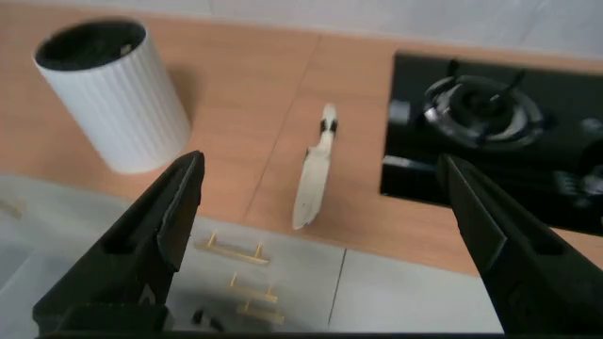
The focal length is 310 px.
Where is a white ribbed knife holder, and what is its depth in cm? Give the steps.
Location: (99, 65)
Opposite edges: (77, 122), (162, 62)
Apparent span = sqrt((162 - 77)^2 + (122 - 62)^2) = 104 px
Physical span ≈ 14.4 cm
Depth = focal length * physical span / apparent span = 310 * 14.4 / 104 = 42.9 cm
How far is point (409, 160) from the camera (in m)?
0.49
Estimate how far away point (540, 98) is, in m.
0.58
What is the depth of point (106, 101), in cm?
40.7
